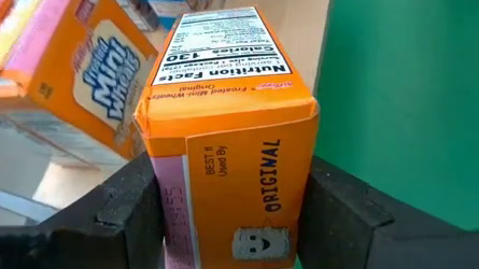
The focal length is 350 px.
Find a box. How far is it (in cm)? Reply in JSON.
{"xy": [228, 210], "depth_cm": 8.2}
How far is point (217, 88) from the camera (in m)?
0.079
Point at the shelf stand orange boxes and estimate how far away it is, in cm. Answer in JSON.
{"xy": [60, 59], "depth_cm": 15.4}
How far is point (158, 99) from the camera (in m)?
0.078
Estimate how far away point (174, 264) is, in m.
0.091
